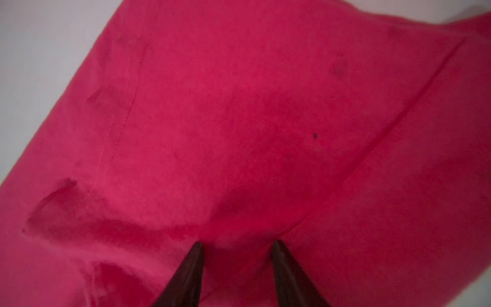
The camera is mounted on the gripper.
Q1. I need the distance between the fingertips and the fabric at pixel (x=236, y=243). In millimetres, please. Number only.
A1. 3

